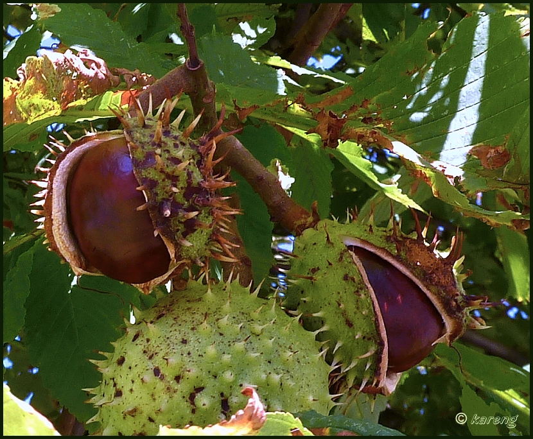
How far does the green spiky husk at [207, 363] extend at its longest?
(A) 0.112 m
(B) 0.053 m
B
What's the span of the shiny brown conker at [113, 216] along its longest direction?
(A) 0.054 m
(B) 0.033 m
B
